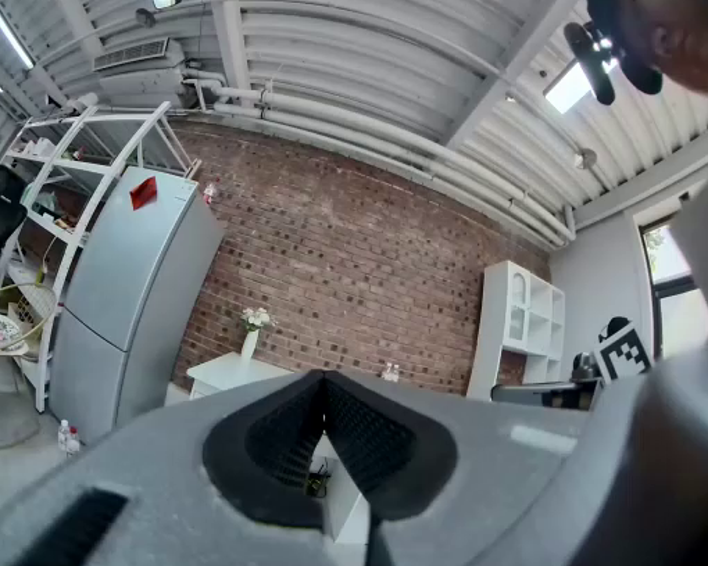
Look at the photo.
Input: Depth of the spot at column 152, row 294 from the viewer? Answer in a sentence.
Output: The camera sees the spot at column 152, row 294 at a depth of 68.3 cm.
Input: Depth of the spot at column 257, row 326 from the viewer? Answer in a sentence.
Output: The camera sees the spot at column 257, row 326 at a depth of 117.2 cm.
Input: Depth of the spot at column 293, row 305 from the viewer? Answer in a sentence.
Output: The camera sees the spot at column 293, row 305 at a depth of 137.4 cm.
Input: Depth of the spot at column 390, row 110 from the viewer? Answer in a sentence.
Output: The camera sees the spot at column 390, row 110 at a depth of 152.7 cm.
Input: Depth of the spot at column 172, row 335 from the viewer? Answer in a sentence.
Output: The camera sees the spot at column 172, row 335 at a depth of 94.9 cm.
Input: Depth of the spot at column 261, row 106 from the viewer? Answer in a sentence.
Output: The camera sees the spot at column 261, row 106 at a depth of 128.6 cm.
